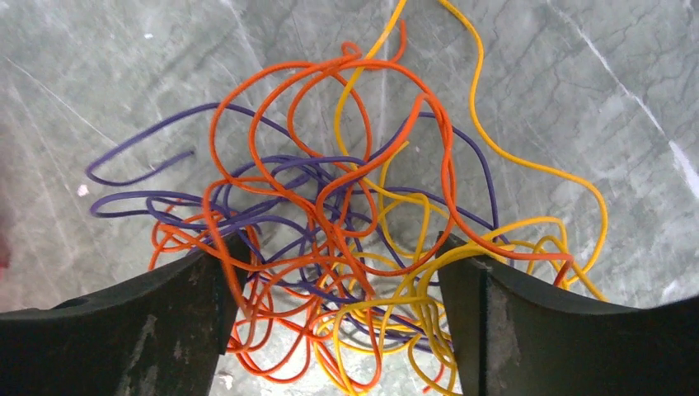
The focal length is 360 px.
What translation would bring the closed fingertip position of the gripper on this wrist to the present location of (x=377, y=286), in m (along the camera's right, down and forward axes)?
(0.016, 0.024, 0.019)

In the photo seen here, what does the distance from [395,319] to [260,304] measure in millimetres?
63

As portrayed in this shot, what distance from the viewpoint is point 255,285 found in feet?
0.53

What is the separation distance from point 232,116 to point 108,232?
0.08 m

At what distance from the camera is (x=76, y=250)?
168 mm

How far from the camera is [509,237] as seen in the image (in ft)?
0.53

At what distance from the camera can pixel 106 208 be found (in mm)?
163

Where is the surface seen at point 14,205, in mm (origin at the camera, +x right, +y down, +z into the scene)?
(-158, 4, 164)

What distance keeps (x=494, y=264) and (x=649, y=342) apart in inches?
2.29

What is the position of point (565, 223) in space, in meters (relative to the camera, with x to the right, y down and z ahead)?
(0.093, 0.012, 0.158)

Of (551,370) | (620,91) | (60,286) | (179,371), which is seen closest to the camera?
(551,370)

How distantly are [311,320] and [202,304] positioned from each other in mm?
76

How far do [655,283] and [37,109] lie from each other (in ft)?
0.94

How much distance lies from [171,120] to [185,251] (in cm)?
6.0

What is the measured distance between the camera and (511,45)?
140mm

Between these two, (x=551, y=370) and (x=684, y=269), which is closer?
(x=551, y=370)

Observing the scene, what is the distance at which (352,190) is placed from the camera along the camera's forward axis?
156mm

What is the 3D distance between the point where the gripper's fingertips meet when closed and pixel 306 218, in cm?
2.2

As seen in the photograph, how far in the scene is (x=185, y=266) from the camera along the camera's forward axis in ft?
0.33

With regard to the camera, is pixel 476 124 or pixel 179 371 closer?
pixel 179 371

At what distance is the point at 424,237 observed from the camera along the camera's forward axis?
16.0 cm

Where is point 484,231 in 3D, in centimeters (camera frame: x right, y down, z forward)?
(5.7, 1.6, 15.9)

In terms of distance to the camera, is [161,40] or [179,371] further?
[161,40]

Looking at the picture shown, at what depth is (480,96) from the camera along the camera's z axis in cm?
14.5

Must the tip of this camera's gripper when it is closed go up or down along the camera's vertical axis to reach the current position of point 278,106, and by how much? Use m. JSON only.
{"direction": "up", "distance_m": 0.056}

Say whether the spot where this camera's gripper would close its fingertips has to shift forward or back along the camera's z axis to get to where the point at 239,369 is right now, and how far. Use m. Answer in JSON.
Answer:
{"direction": "forward", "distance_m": 0.034}

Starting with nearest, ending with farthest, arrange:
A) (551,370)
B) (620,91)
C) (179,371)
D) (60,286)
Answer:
(551,370) → (179,371) → (620,91) → (60,286)
